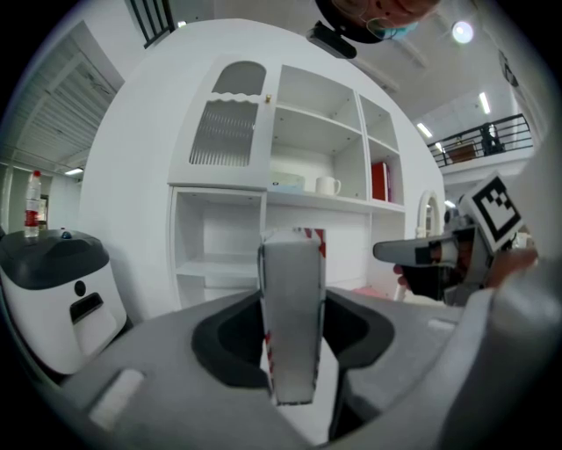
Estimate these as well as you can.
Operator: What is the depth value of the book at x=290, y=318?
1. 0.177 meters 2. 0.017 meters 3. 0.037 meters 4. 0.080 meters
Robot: 4. 0.080 meters
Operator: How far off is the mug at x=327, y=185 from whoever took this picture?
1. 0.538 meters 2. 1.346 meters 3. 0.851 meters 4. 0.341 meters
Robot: 1. 0.538 meters
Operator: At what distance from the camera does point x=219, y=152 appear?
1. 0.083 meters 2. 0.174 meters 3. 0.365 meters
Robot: 3. 0.365 meters
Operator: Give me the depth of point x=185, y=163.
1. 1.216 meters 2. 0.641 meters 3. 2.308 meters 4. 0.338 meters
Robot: 4. 0.338 meters
